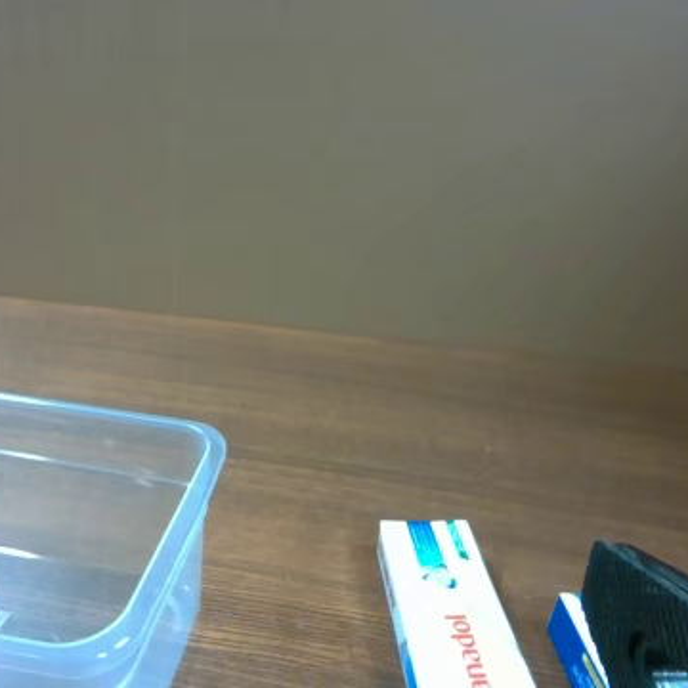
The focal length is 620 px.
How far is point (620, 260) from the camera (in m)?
0.572
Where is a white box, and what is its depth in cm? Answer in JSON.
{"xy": [455, 639], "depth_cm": 28.5}
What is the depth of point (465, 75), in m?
0.520
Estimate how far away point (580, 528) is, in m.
0.394
